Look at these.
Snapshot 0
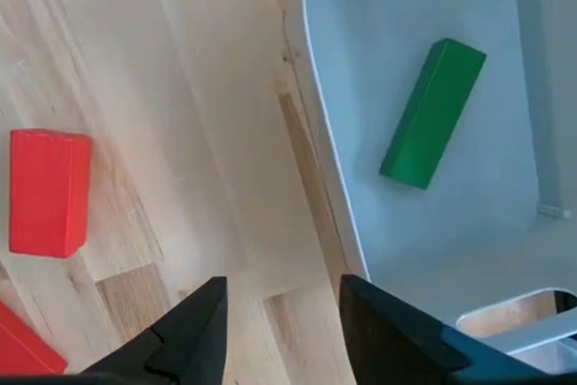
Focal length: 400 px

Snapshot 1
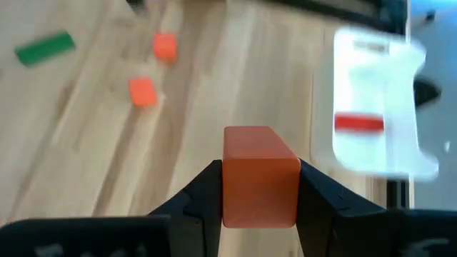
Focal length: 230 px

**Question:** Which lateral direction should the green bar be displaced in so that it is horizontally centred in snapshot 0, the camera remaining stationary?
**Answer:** left

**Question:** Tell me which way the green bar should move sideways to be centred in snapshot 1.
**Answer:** right

